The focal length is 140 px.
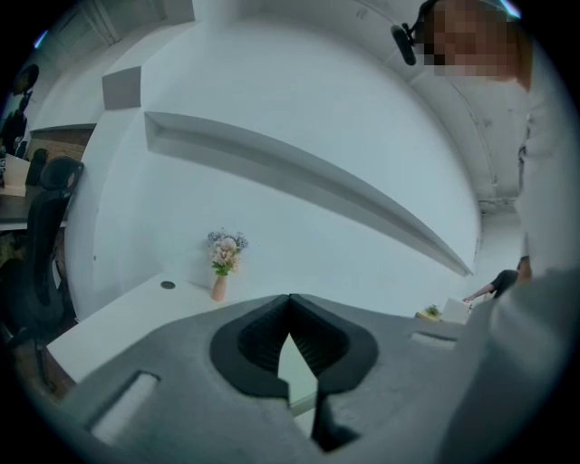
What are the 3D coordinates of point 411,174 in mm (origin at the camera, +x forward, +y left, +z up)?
(658, -772, 355)

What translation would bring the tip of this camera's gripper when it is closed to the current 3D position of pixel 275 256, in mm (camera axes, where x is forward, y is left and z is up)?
(565, 81, -74)

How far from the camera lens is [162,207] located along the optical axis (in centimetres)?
54.3

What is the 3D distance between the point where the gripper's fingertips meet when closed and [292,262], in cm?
59.5

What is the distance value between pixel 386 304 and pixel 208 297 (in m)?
1.225

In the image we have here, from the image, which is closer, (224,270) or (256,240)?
(224,270)

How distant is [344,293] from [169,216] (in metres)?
1.078

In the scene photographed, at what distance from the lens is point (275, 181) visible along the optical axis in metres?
0.660

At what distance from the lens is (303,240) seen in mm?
702

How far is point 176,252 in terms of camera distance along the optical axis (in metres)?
0.569

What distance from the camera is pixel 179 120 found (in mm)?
439

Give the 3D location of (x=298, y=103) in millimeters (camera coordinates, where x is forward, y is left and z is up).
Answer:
(497, -42, 586)

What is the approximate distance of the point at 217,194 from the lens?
0.603 metres

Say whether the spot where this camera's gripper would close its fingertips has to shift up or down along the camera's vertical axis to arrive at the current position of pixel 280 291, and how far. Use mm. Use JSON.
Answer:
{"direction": "down", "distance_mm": 270}

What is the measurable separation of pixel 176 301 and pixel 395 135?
4.695 ft

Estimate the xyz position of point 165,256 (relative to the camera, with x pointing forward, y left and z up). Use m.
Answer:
(0.555, 0.637, -0.136)

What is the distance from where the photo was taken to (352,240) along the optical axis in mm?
767

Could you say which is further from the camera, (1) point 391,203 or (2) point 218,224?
(1) point 391,203

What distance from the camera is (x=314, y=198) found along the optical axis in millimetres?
706

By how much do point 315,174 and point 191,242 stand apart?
725 millimetres

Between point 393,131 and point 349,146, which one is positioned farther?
point 393,131

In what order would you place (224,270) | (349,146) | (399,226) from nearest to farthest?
1. (224,270)
2. (349,146)
3. (399,226)

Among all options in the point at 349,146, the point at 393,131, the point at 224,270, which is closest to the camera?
the point at 224,270

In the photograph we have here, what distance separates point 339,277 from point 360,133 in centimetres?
80.1

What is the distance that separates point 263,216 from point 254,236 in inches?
4.19

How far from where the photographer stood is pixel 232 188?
617mm

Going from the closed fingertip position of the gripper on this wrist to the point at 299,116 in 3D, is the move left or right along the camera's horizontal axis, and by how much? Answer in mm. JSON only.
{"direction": "right", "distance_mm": 36}
